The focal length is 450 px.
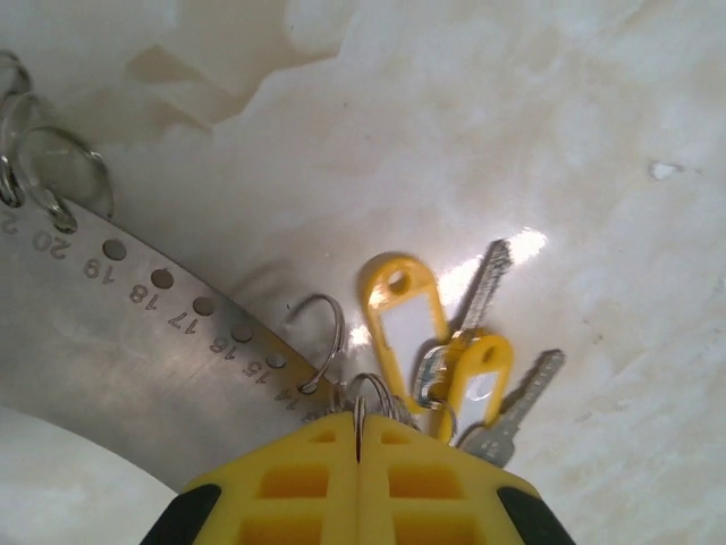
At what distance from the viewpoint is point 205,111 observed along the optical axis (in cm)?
10.1

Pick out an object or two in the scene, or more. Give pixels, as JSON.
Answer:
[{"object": "keyring", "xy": [59, 211]}]

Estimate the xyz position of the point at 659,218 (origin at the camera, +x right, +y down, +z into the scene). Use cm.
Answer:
(9.6, -1.8, 13.9)

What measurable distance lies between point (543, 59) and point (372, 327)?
8.5cm

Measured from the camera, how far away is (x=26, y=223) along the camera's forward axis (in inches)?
3.82

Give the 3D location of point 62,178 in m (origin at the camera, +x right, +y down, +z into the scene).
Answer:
(-0.065, -0.022, 0.098)

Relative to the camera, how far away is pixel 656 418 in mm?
164

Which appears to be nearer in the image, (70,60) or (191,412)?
(70,60)

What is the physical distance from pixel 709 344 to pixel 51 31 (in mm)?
216

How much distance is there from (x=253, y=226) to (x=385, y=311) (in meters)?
0.042

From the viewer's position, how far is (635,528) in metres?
0.179

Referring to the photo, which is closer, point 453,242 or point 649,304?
point 453,242

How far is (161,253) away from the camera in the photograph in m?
0.105

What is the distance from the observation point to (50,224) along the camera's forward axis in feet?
0.324

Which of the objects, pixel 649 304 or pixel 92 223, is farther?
pixel 649 304

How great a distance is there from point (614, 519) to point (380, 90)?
18.2 centimetres

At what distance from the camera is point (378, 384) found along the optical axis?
5.12 inches

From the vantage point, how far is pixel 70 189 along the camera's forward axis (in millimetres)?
98
